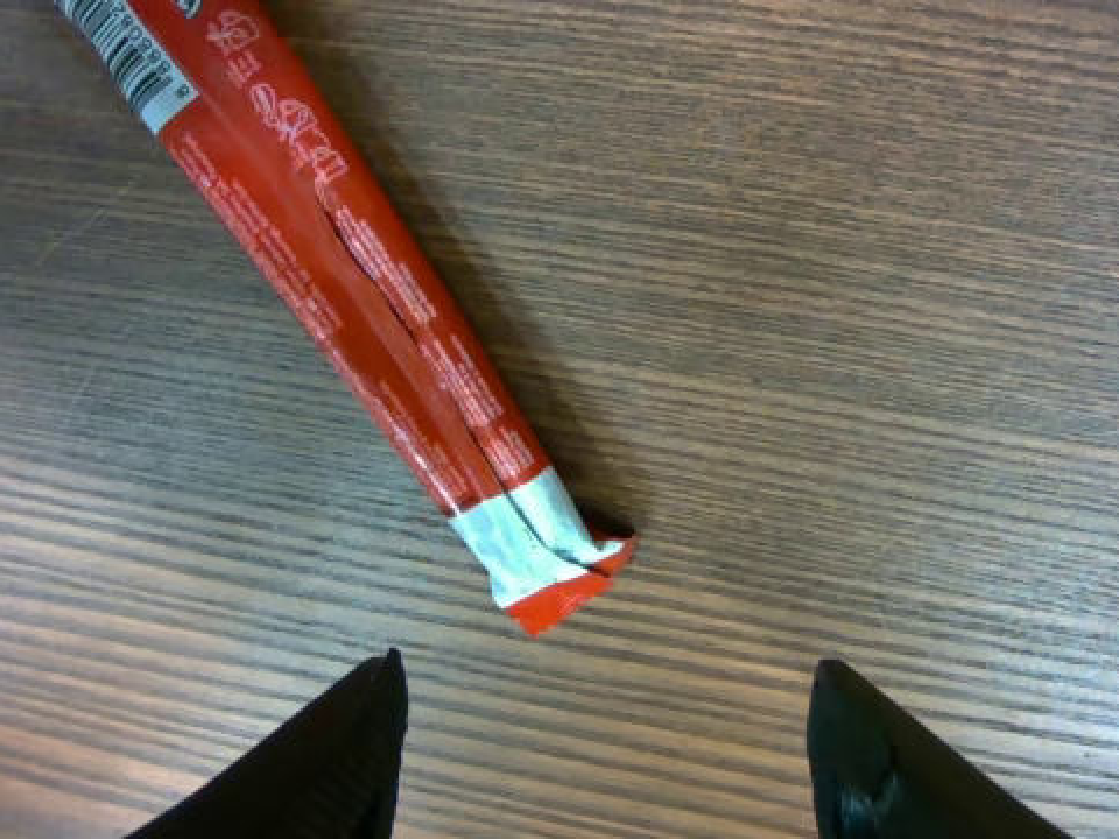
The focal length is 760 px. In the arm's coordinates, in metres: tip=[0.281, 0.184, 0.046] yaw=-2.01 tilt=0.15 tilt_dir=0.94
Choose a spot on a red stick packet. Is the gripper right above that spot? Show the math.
Red stick packet: pixel (206, 68)
Where the gripper would land: (649, 483)
Offset right in the picture ≈ -0.071 m
Offset up in the picture ≈ 0.074 m
Picture right, in the arm's axes = (cos(yaw), sin(yaw)) = (cos(-2.01), sin(-2.01)) = (-0.425, -0.905)
Picture up, in the arm's axes = (-sin(yaw), cos(yaw)) = (0.905, -0.425)
Move = offset right × picture right + offset up × picture up = -0.071 × (-0.425, -0.905) + 0.074 × (0.905, -0.425) = (0.097, 0.033) m
Target = tip + move = (0.281, 0.184) + (0.097, 0.033) = (0.378, 0.217) m
Length of the move = √(0.097² + 0.033²) = 0.102 m
Lined up (within 0.02 m)? 0.102 ≥ 0.02, so no
